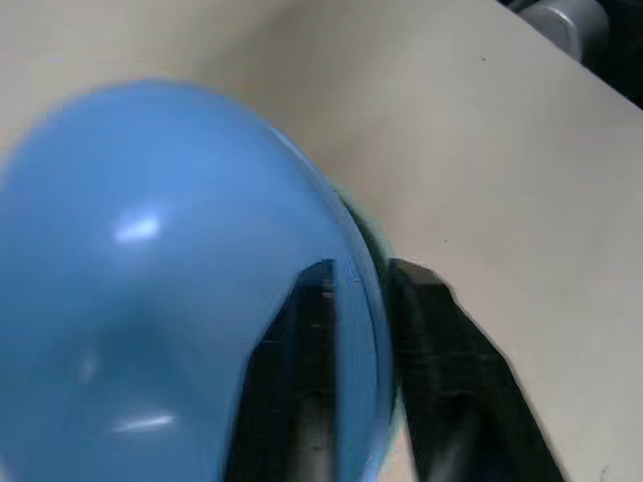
distance from camera to the spot at pixel 383,63, in centimetres? Round it. Number only. Answer: 20
Need the closer of the spot at pixel 483,82 and the spot at pixel 138,348 to the camera. Answer: spot at pixel 138,348
Which one is less deep in the scene, the spot at pixel 81,358 or the spot at pixel 278,400? Answer: spot at pixel 278,400
Is the spot at pixel 196,238 further away from the camera than the spot at pixel 446,215? Return a boolean. Answer: false
Let me check the distance from the spot at pixel 446,215 to the spot at pixel 138,348. (Unit: centimetres) Round it. Number only. Answer: 14
